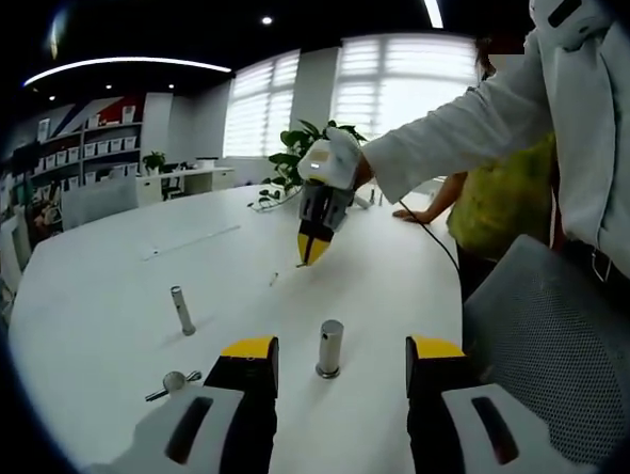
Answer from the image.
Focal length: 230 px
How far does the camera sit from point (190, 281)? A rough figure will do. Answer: about 34 cm
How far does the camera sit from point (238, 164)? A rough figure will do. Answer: about 358 cm
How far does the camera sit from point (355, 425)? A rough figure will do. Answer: about 14 cm
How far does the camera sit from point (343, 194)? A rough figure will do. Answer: about 32 cm
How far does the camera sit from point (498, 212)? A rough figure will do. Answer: about 47 cm
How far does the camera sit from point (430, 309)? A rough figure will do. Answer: about 30 cm
